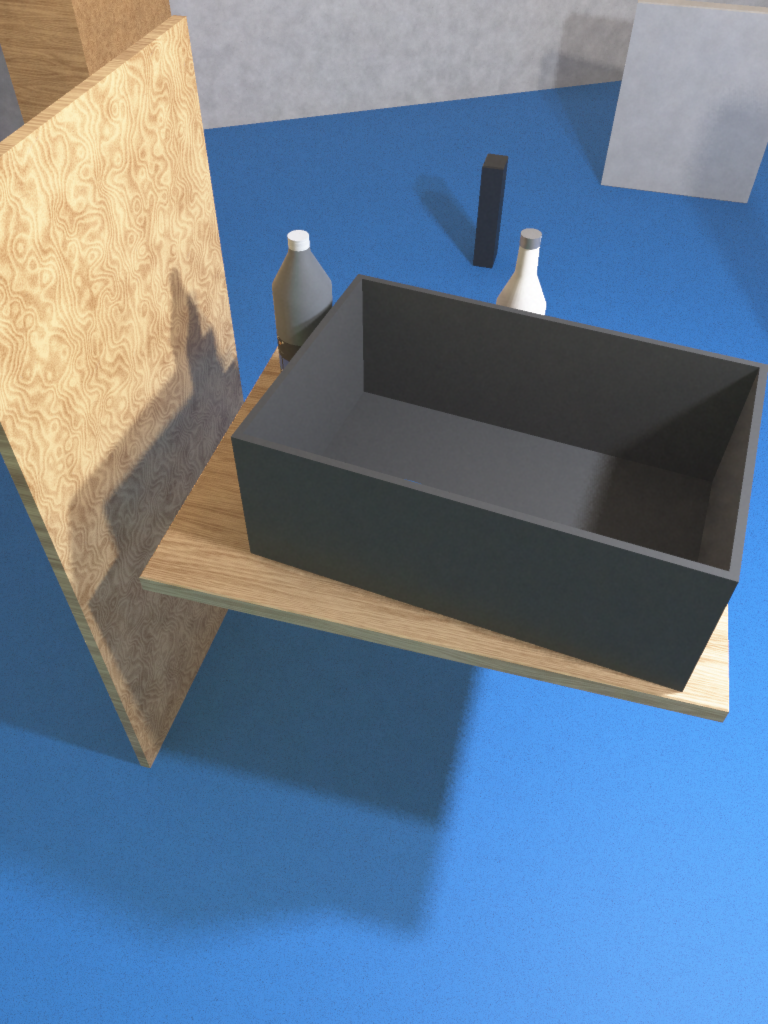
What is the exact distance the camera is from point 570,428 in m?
1.313

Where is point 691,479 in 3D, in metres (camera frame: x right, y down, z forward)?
(0.472, -0.050, 1.285)

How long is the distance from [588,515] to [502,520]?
334 millimetres

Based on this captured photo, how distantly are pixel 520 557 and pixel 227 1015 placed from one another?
92.5cm

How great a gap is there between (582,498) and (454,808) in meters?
0.674

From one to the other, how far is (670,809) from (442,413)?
863 millimetres

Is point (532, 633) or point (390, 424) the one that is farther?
point (390, 424)

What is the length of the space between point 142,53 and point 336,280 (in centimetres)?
171.0

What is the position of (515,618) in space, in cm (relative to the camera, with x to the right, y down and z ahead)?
(16.6, 13.5, 105.7)

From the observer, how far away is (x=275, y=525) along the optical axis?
43.85 inches

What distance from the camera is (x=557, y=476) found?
128.7 cm

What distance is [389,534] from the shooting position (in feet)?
3.400

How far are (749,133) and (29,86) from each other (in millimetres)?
2414

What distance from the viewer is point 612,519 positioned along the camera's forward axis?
1.227 metres

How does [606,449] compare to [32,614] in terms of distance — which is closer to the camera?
[606,449]

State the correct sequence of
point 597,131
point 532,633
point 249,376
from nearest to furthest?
point 532,633
point 249,376
point 597,131

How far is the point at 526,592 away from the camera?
1.014 m

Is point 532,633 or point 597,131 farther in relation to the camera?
point 597,131

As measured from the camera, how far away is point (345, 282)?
2794 millimetres

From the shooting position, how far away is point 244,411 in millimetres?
1392

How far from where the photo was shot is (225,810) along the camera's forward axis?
1.560 metres

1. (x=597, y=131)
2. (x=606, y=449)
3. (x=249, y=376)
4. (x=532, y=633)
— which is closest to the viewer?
(x=532, y=633)

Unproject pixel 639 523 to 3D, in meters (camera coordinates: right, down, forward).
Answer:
(0.373, 0.017, 1.222)
